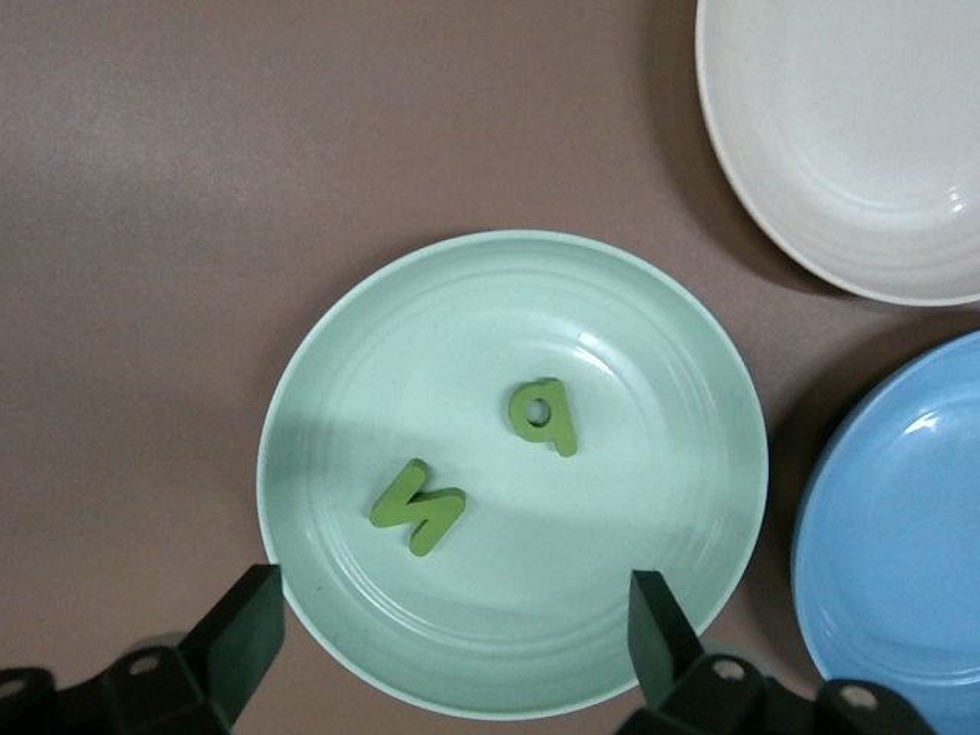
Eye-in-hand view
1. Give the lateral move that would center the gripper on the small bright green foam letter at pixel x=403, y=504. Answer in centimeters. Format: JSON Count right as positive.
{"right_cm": -2.7}
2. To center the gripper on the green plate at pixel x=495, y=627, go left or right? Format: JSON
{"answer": "right"}
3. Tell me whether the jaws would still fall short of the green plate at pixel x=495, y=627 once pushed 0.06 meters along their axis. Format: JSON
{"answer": true}
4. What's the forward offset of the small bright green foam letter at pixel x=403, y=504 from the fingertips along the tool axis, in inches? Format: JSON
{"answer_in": 3.0}
